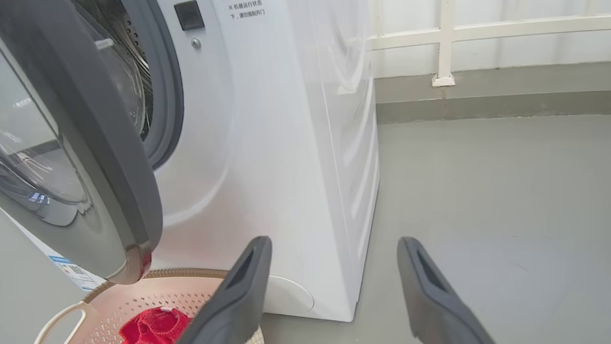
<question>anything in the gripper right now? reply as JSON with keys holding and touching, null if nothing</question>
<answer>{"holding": null, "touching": null}</answer>
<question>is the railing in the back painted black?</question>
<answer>No, the railing is white.</answer>
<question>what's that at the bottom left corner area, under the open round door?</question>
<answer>It's a pink plastic basket with holes in it and something red inside.</answer>
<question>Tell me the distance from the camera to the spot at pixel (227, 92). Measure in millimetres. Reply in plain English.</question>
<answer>Measured from the camera, the spot at pixel (227, 92) is 299 millimeters away.</answer>
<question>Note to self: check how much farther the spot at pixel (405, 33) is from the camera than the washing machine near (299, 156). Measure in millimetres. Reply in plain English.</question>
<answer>Taking the washing machine near (299, 156) as the reference, the spot at pixel (405, 33) is farther away by 600 millimeters.</answer>
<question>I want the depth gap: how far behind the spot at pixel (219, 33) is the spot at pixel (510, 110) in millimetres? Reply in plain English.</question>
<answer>The depth gap between the spot at pixel (219, 33) and the farther spot at pixel (510, 110) is 567 millimeters.</answer>
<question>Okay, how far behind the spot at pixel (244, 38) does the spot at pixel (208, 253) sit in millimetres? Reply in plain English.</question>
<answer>From the viewpoint, the spot at pixel (208, 253) is farther than the spot at pixel (244, 38) by approximately 182 millimeters.</answer>
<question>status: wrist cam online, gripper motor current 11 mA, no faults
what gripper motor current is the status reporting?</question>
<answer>The gripper motor current is 11 mA.</answer>
